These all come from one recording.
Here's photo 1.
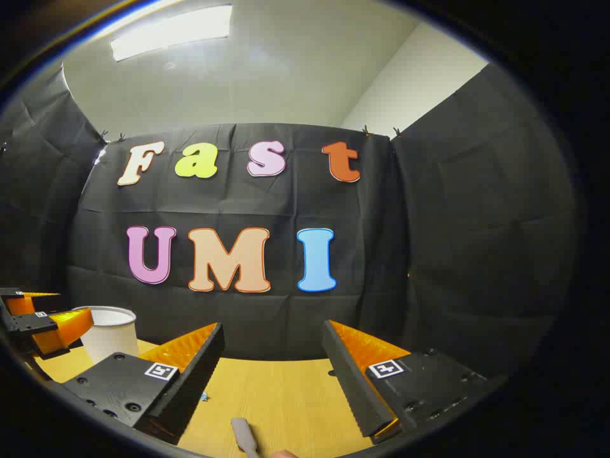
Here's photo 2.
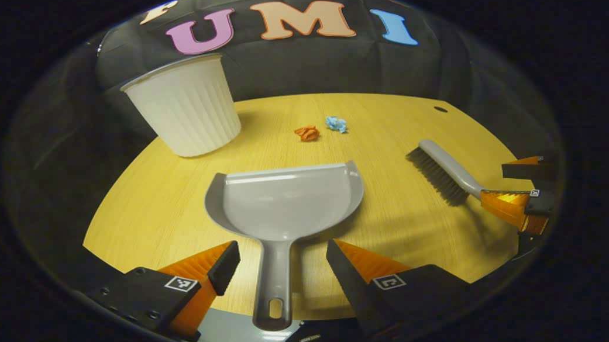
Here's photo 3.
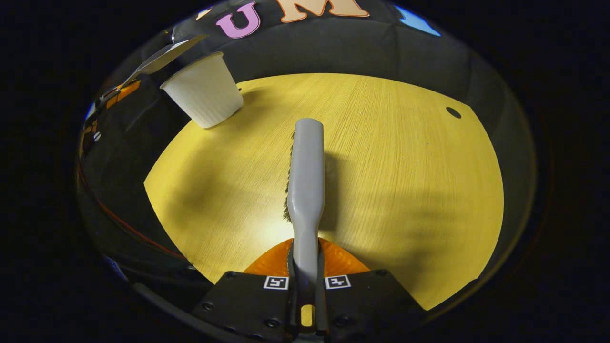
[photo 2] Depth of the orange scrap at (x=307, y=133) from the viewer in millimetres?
Approximately 379mm.
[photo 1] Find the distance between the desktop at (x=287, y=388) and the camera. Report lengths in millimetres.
I'd estimate 483mm.
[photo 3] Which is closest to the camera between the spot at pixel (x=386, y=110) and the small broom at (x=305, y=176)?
The small broom at (x=305, y=176) sits closer.
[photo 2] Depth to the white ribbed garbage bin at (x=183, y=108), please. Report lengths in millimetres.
I'd estimate 270mm.
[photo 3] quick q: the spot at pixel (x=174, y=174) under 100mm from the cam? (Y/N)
N
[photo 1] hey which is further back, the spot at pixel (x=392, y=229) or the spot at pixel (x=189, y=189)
The spot at pixel (x=392, y=229) sits farther back.
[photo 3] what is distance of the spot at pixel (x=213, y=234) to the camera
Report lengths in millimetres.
Depth: 180mm.
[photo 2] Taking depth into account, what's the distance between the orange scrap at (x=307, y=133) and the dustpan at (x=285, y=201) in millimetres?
I get 187mm.
